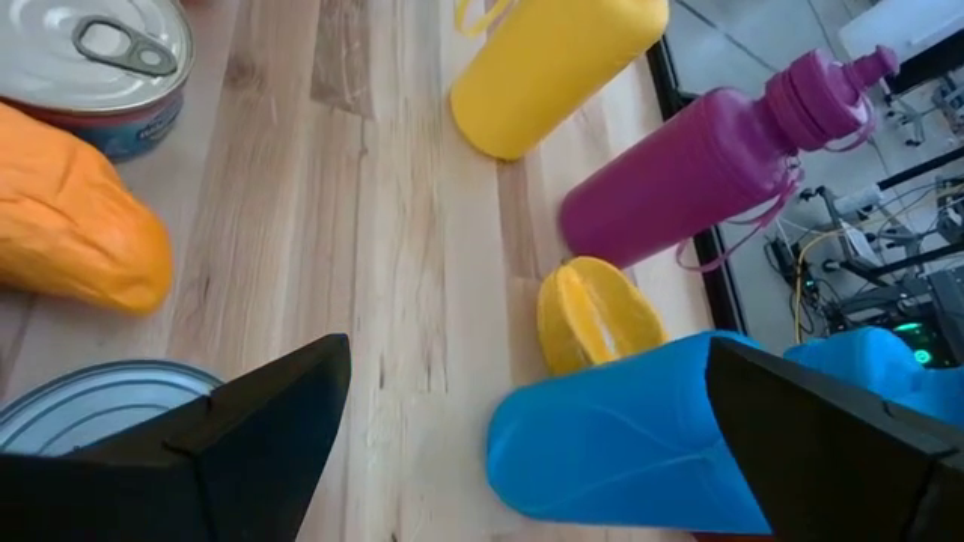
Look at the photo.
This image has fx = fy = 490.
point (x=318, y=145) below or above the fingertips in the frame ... above
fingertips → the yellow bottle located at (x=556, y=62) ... 220mm
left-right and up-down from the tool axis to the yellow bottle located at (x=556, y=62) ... 31mm right, then 70mm up
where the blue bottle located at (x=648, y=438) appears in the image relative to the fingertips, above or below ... below
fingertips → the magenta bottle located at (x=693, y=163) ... 221mm
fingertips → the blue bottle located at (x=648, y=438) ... 91mm
